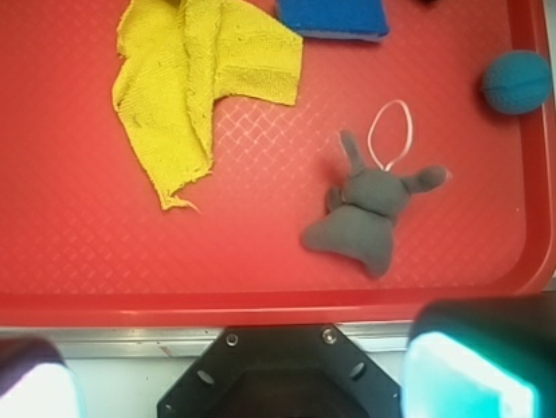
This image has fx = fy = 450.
**Question:** How far into the scene is the grey stuffed rabbit seen at (365,211), counting from the camera in cm? Digits only.
**Answer:** 26.0

**Question:** What's the depth of the blue ball seen at (517,82) in this frame in cm? Digits only.
**Answer:** 27.6

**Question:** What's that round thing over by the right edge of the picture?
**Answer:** a teal-blue ball

**Question:** Say whether the point at (500,137) is located less than 41 cm from the camera that shot this.
**Answer:** yes

**Question:** What's the camera's distance to the blue sponge seen at (335,12) in cm? Digits only.
**Answer:** 28.1

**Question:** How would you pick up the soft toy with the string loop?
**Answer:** gently squeeze it around its body

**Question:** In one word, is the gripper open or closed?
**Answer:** open

